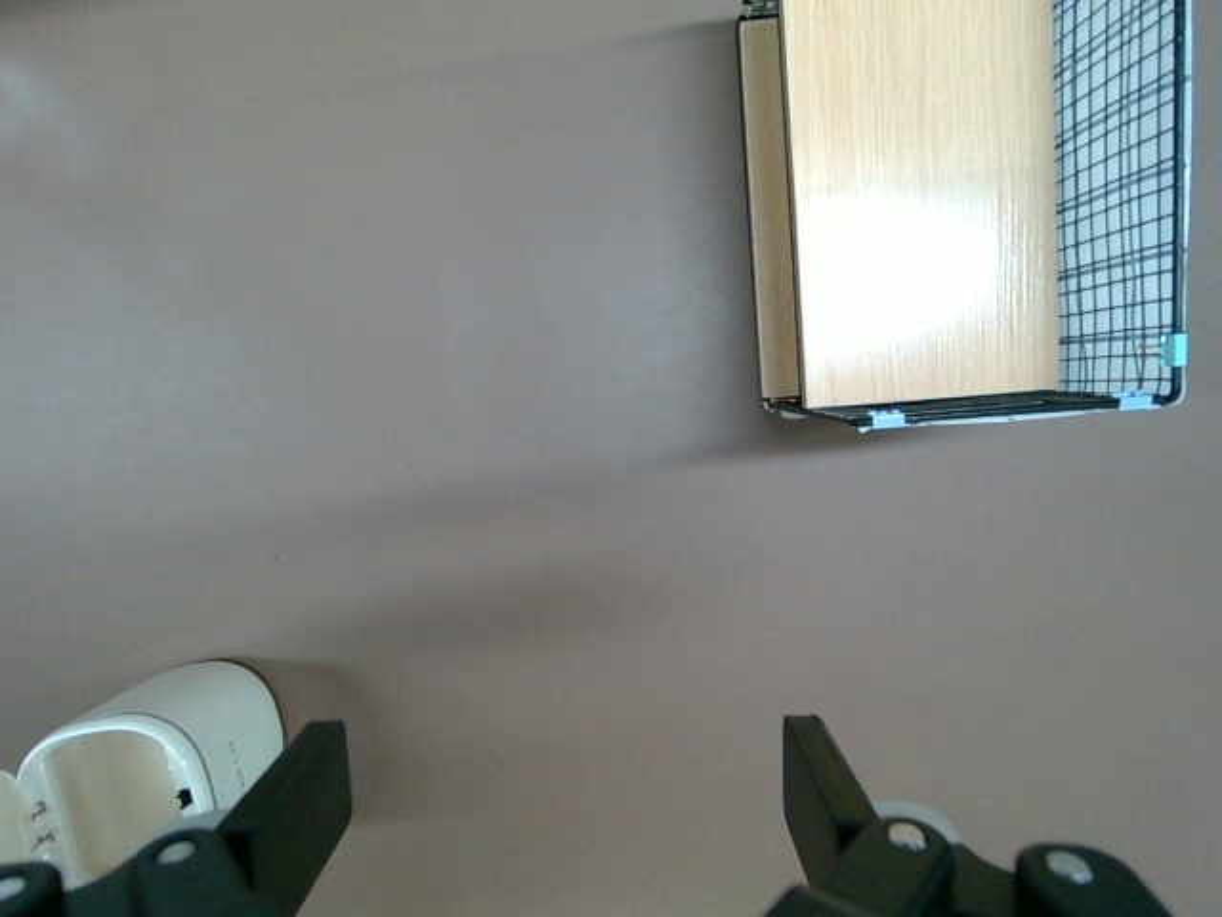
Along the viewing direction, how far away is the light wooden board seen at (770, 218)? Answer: About 56 centimetres.
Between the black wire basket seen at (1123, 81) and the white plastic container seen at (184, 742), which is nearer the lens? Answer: The black wire basket.
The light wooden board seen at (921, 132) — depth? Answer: About 43 centimetres.
